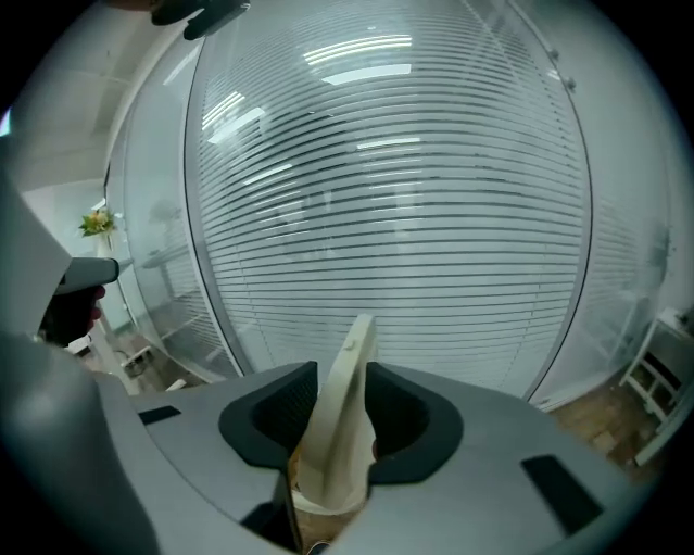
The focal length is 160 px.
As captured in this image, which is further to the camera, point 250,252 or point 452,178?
point 250,252

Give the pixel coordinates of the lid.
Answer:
(342, 413)

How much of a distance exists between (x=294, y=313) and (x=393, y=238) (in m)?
0.29

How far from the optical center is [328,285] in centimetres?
34.9

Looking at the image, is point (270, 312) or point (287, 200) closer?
point (287, 200)

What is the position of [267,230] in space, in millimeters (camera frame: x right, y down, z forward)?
(-178, -105, 341)

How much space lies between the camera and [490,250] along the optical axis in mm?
248

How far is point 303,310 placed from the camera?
38.9 cm

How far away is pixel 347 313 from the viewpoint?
1.183 ft

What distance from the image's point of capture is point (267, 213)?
0.33 meters

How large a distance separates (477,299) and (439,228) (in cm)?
16.7

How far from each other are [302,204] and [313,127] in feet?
0.51

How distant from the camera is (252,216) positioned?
0.34 metres

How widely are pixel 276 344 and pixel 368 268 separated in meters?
0.37

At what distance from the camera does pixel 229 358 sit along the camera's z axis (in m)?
0.50

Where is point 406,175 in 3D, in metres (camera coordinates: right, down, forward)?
(0.102, -0.174, 0.244)

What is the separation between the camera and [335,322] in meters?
0.38
